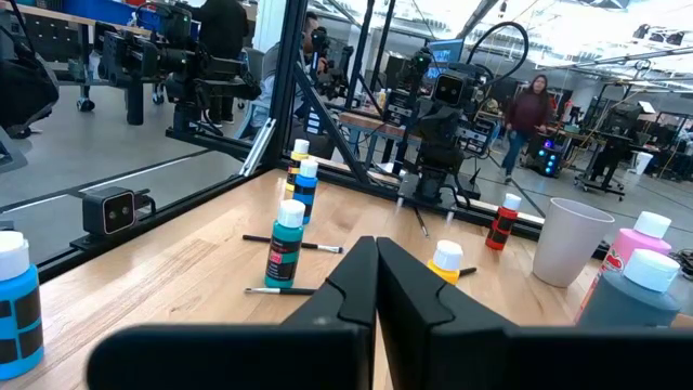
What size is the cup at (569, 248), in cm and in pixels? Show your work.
Physical size ~ 13.8 cm
Edges: (557, 286), (584, 204)
Apparent size = sqrt((584 - 557)**2 + (286 - 204)**2) = 86 px
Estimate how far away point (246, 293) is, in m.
0.38
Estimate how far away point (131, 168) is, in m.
2.64
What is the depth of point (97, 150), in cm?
286.7
